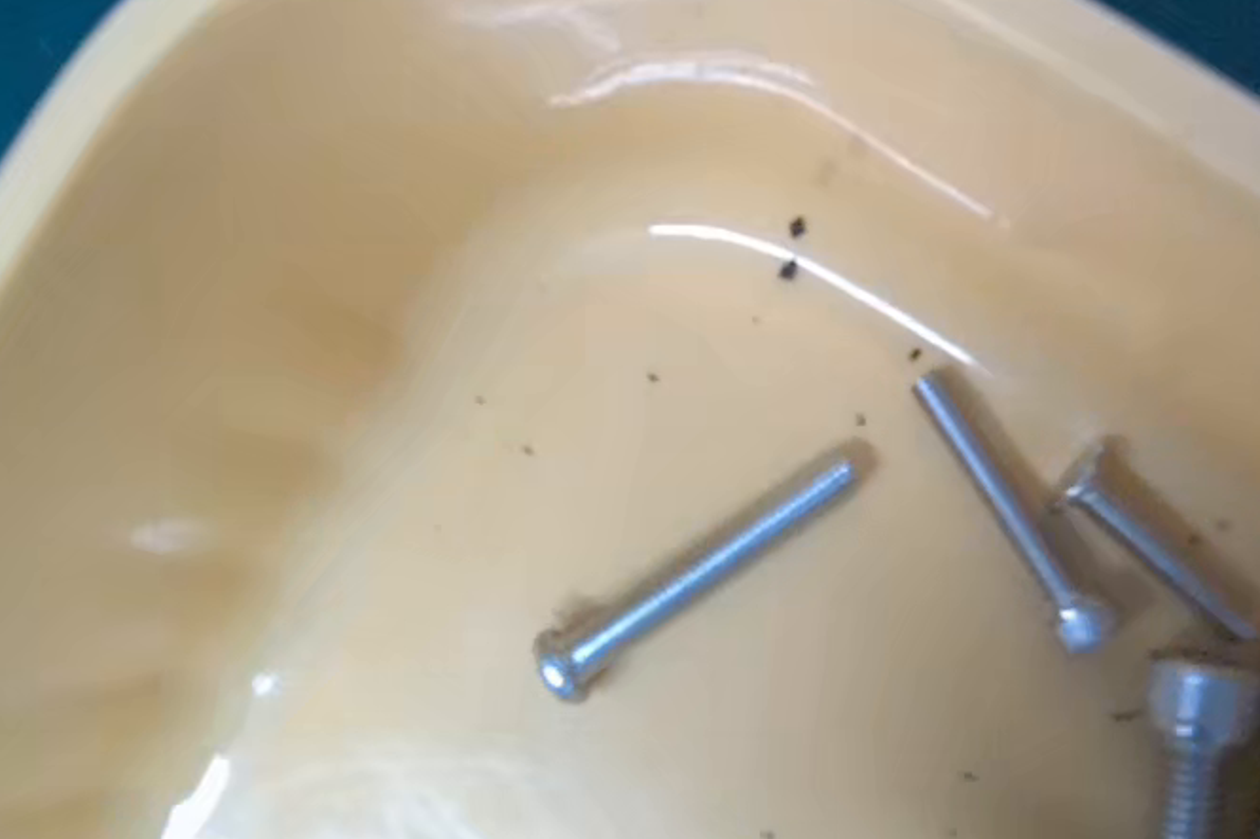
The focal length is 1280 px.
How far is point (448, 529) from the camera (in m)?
0.163
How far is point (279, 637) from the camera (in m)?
0.160
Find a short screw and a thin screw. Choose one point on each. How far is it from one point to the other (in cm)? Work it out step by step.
Short screw: pixel (1206, 696), depth ≈ 14.5 cm
Thin screw: pixel (575, 648), depth ≈ 16.0 cm
Offset across the image ≈ 7.4 cm
Depth offset = 16.0 − 14.5 = 1.5 cm
Total distance = √(offset across the image² + depth offset²) = √(7.4² + 1.5²) = 7.6 cm
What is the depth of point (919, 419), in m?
0.159
